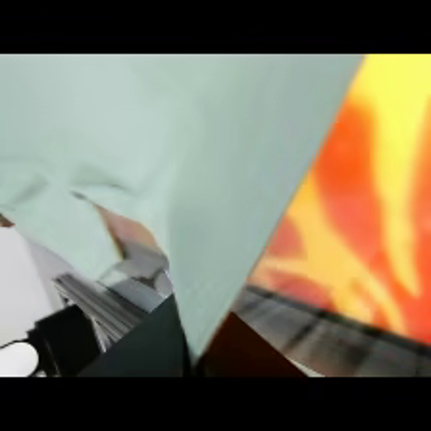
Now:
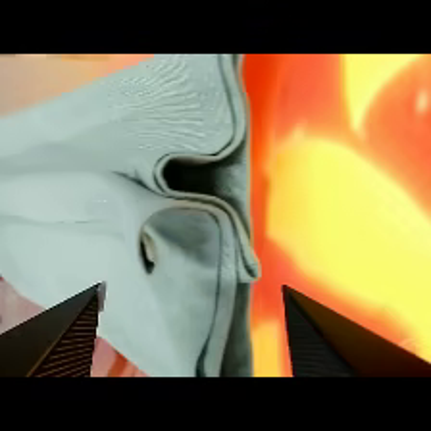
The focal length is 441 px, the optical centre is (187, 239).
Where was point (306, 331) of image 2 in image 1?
on the gripper
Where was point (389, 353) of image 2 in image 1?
on the gripper
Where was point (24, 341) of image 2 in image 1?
on the gripper
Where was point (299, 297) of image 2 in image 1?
on the gripper
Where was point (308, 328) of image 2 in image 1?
on the gripper
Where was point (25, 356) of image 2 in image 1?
on the gripper
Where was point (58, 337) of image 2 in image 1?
on the gripper
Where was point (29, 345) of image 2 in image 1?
on the gripper
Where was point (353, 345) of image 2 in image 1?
on the gripper
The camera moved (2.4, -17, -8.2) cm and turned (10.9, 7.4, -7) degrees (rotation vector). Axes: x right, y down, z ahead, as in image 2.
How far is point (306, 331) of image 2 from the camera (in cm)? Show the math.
In image 1: it moves with the camera, so can't triangulate
Depth by eye ≈ 16.7 cm
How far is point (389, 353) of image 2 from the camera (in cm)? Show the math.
In image 1: it moves with the camera, so can't triangulate
Depth by eye ≈ 13.4 cm
